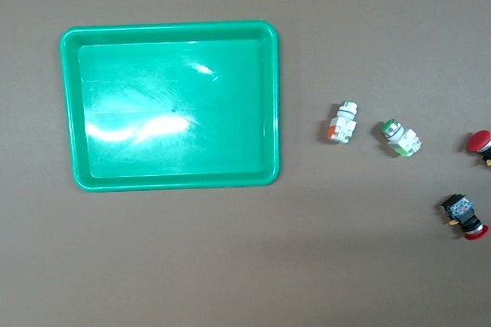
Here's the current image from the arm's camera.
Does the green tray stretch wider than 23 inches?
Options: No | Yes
No
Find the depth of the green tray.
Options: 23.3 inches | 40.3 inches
23.3 inches
